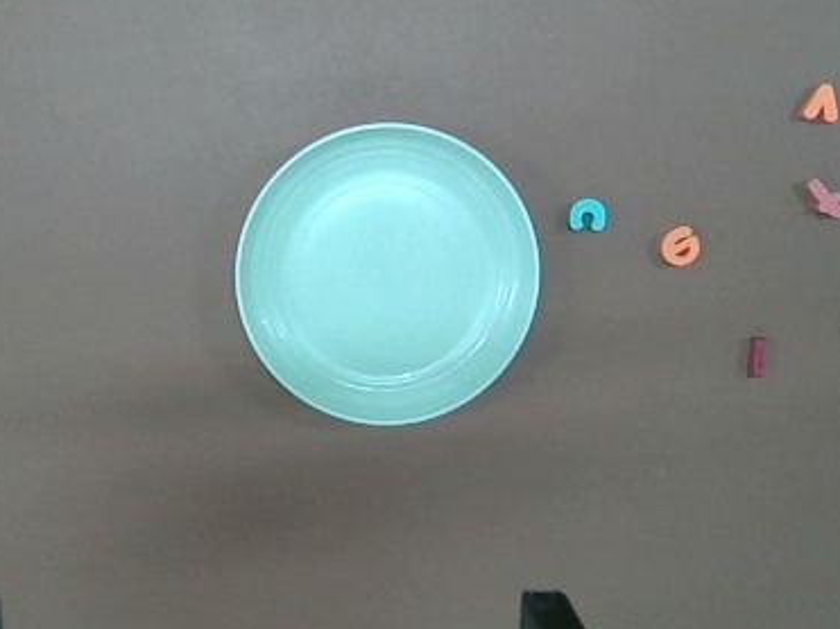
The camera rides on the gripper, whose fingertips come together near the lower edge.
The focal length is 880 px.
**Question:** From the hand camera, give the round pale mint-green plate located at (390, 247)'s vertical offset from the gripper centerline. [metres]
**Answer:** up 0.046

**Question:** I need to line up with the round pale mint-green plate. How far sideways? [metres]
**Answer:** right 0.057

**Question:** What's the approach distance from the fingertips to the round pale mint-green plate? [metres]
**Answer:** 0.430

